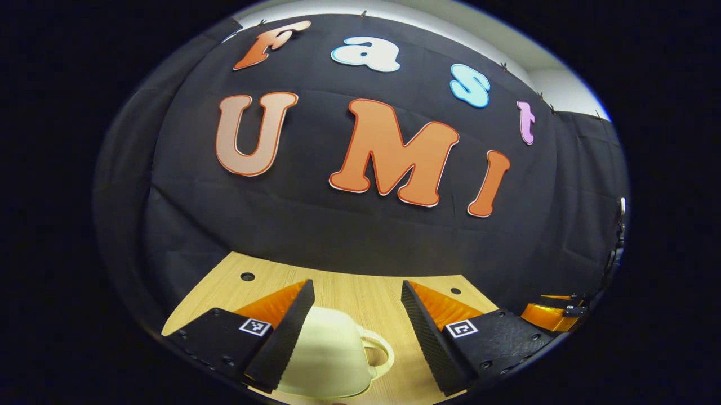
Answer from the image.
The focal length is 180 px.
The camera sees the point at (266,240) at a depth of 0.616m.
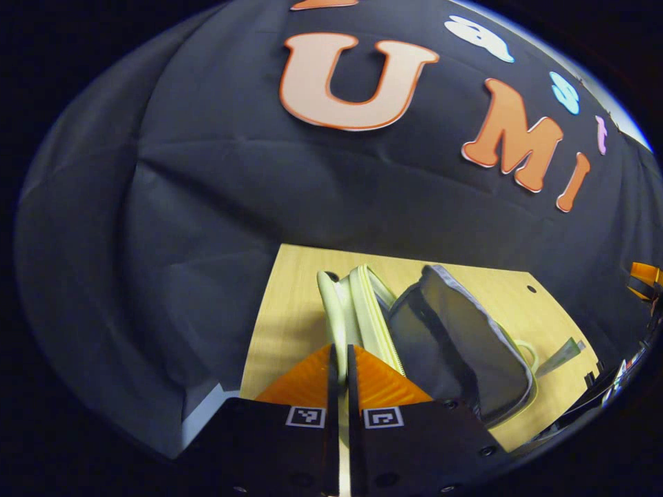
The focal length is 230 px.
The camera sees the table at (287,310) at a depth of 0.410m.
